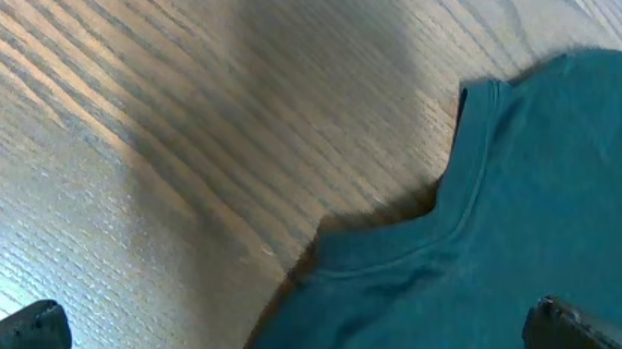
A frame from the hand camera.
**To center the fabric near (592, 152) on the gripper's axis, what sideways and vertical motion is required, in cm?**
right: 20.6, down: 7.7

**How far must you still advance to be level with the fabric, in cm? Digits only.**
23.5

